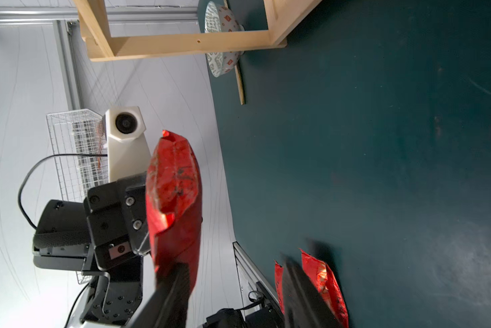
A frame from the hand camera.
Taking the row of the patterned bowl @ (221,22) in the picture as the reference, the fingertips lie below it.
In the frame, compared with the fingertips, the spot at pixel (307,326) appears lower.
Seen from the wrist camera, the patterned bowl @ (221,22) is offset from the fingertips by 15 mm left.
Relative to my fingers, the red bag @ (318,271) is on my right.
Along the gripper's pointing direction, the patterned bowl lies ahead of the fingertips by 335 mm.
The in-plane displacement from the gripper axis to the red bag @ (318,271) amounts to 107 mm right and 160 mm down.
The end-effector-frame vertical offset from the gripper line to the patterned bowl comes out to 96 mm up.
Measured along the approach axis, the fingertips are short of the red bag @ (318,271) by 123 mm.
